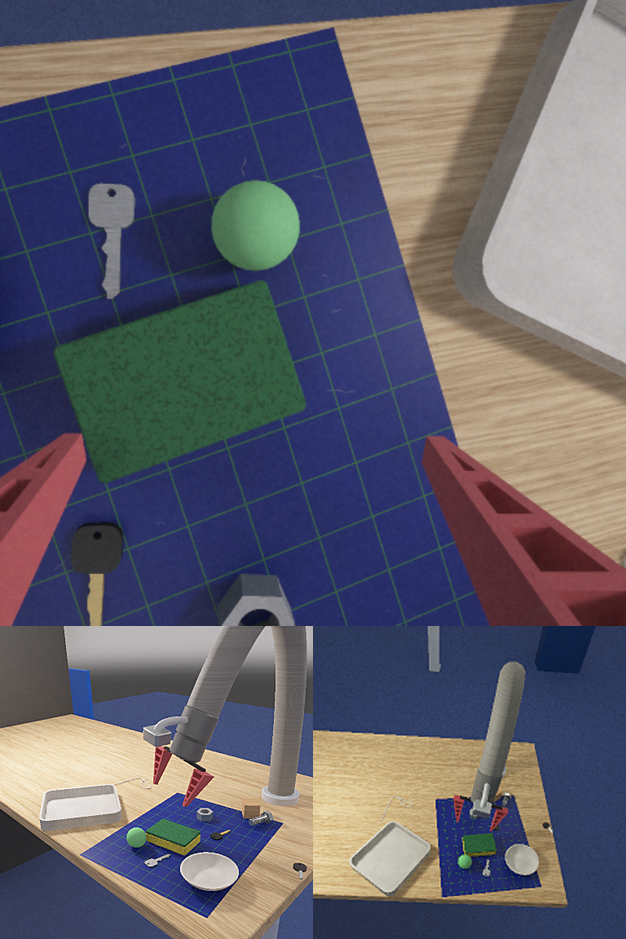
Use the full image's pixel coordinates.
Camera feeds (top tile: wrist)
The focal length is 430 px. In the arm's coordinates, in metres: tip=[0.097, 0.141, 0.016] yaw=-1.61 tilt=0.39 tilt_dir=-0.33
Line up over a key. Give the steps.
Key: pixel (112, 222)
Where the gripper would land: (237, 397)
Gap right in the image ≈ -0.058 m
Gap up in the image ≈ 0.080 m
Image right, in the arm's axes = (cos(yaw), sin(yaw)) = (cos(-1.61), sin(-1.61)) = (-0.039, -0.999)
Image up, in the arm's axes = (-sin(yaw), cos(yaw)) = (0.999, -0.039)
Move = gap right × image right + gap up × image up = -0.058 × (-0.039, -0.999) + 0.080 × (0.999, -0.039) = (0.082, 0.055) m
Goal = tip + move = (0.097, 0.141) + (0.082, 0.055) = (0.179, 0.196) m
Length of the move = √(0.082² + 0.055²) = 0.099 m
Lined up already (within 0.02 m)? 0.099 ≥ 0.02, so no
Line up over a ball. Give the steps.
Ball: pixel (254, 224)
Where the gripper would land: (237, 397)
Gap right in the image ≈ 0.005 m
Gap up in the image ≈ 0.073 m
Image right, in the arm's axes = (cos(yaw), sin(yaw)) = (cos(-1.61), sin(-1.61)) = (-0.039, -0.999)
Image up, in the arm's axes = (-sin(yaw), cos(yaw)) = (0.999, -0.039)
Move = gap right × image right + gap up × image up = 0.005 × (-0.039, -0.999) + 0.073 × (0.999, -0.039) = (0.073, -0.008) m
Goal = tip + move = (0.097, 0.141) + (0.073, -0.008) = (0.170, 0.133) m
Length of the move = √(0.073² + (-0.008)²) = 0.073 m
Lined up already (within 0.02 m)? 0.073 ≥ 0.02, so no
